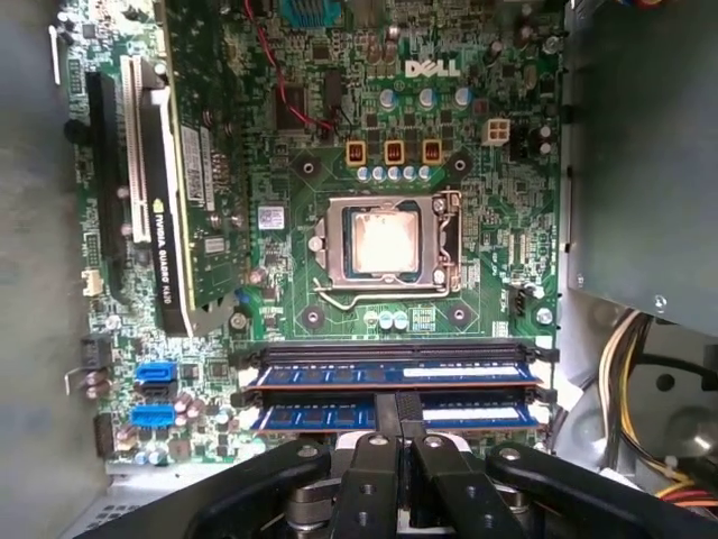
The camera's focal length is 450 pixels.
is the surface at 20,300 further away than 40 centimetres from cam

No

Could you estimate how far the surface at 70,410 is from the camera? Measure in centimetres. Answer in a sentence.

The surface at 70,410 sits 21.8 centimetres from the camera.

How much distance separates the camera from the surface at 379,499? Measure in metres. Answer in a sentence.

In camera coordinates, the surface at 379,499 has a depth of 0.088 metres.

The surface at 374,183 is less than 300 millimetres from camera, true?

Yes

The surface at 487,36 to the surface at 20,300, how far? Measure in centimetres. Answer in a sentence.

A straight line from the surface at 487,36 to the surface at 20,300 would be 24.5 centimetres long.

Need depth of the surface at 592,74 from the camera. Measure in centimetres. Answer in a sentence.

From where the picture was taken, the surface at 592,74 is about 20.5 centimetres away.

